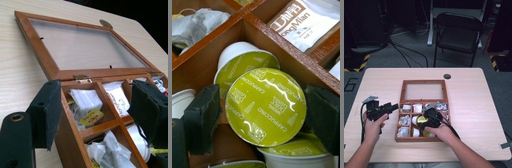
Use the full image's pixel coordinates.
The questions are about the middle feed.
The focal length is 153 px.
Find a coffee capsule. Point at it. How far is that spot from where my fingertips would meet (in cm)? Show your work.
Where the fingertips would meet: pixel (260, 92), depth: about 11.2 cm
Coffee capsule: pixel (265, 104), depth: about 8.2 cm
Ahead = object depth - fingertip depth = 8.2 - 11.2 = -3.0 cm
Right of the fingertips: about 0.0 cm
Down from the fingertips: about 0.5 cm
Distance = sqrt(ahead^2 + right^2 + down^2) = sqrt((-3.0)^2 + 0.0^2 + 0.5^2) = 3.0 cm
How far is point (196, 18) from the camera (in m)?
0.121
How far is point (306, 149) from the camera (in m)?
0.074
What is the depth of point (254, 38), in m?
0.119
